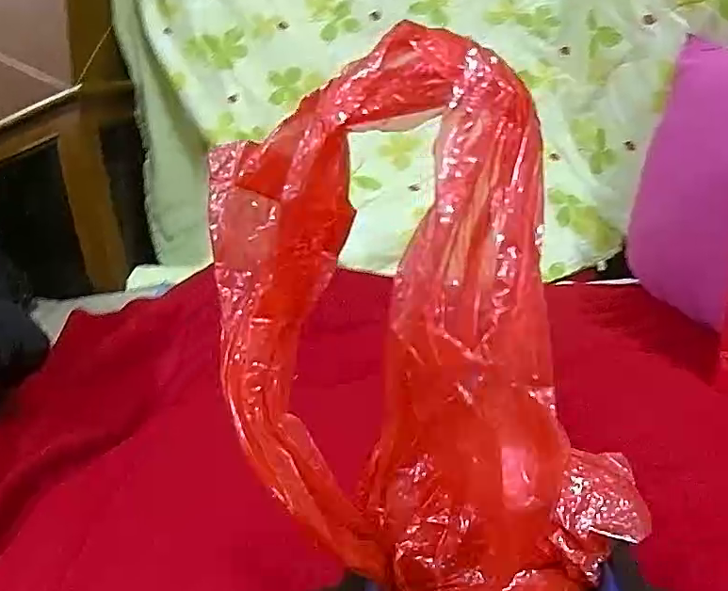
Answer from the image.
camera to pixel (x=450, y=298) distance pls
Measure in millimeters. 93 millimetres
camera to pixel (x=522, y=579) distance pls
Measure in millimeters. 86 millimetres
camera to pixel (x=53, y=269) distance pls
Measure in millimeters. 1059 millimetres
camera to pixel (x=679, y=339) distance pls
Measure in millimeters. 600 millimetres
camera to pixel (x=95, y=407) distance pls
Measure in millimeters. 651 millimetres
